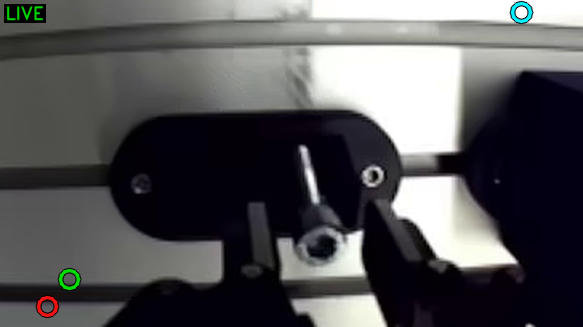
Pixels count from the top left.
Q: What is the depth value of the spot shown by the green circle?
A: 0.229 meters
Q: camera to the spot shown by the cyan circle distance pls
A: 0.218 meters
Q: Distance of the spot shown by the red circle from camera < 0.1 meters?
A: no
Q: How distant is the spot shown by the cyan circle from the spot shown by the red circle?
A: 0.221 meters
